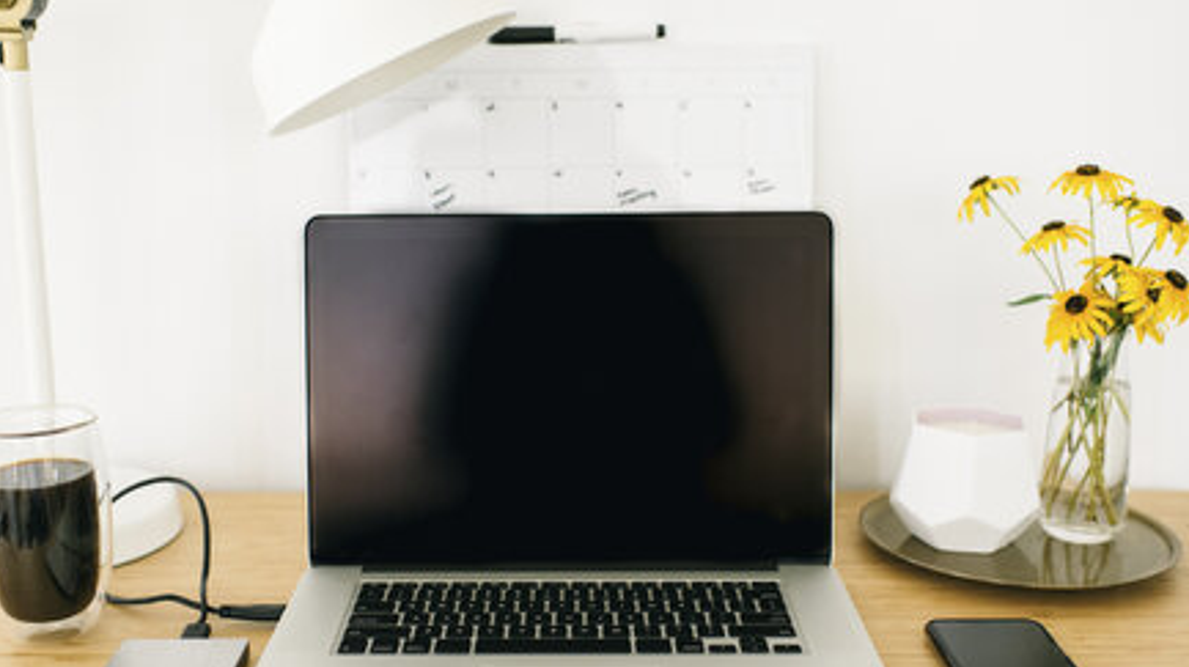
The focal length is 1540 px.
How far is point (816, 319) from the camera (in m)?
1.039
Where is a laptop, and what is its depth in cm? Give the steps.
Location: (569, 498)
Opposite edges: (311, 498), (827, 498)
Span in the image = 827 - 311 = 516 px
Real span ≈ 34.7 cm
Distance from the camera = focal length × real span / span in the image = 1540 × 34.7 / 516 = 103.6 cm
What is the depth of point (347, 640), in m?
0.936
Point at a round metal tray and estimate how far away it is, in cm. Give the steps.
Location: (1036, 555)
Opposite edges: (869, 539), (1176, 561)
Span in the image = √((1176 - 869)² + (561 - 539)²) = 308 px
Real span ≈ 20.7 cm
Distance from the camera = focal length × real span / span in the image = 1540 × 20.7 / 308 = 103.5 cm
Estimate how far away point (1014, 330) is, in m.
1.185
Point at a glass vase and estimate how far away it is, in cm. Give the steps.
Location: (1088, 446)
Opposite edges: (1080, 542), (1097, 338)
Span in the image = √((1097 - 1080)² + (542 - 338)²) = 205 px
Real span ≈ 14.1 cm
Distance from the camera = focal length × real span / span in the image = 1540 × 14.1 / 205 = 105.9 cm
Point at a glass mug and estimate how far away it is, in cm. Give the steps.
Location: (39, 517)
Opposite edges: (31, 407), (50, 635)
Span in the image = √((50 - 31)² + (635 - 407)²) = 229 px
Real span ≈ 14.0 cm
Distance from the camera = focal length × real span / span in the image = 1540 × 14.0 / 229 = 94.1 cm
